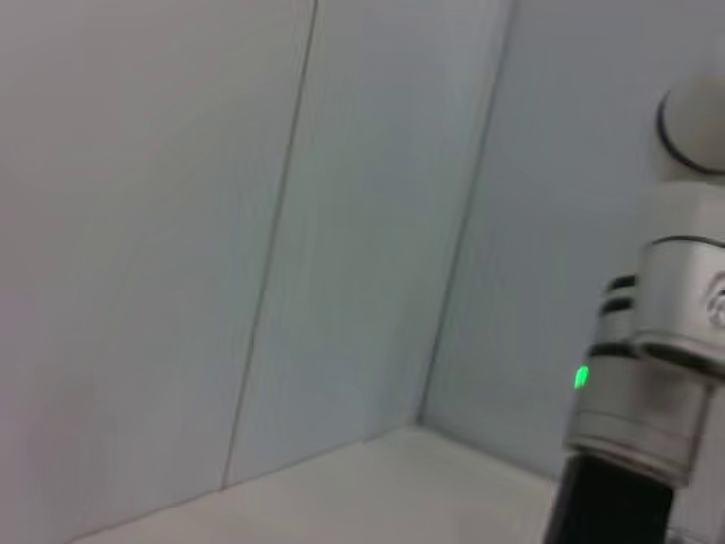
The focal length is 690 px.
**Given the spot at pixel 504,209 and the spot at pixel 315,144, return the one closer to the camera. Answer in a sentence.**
That's the spot at pixel 315,144.

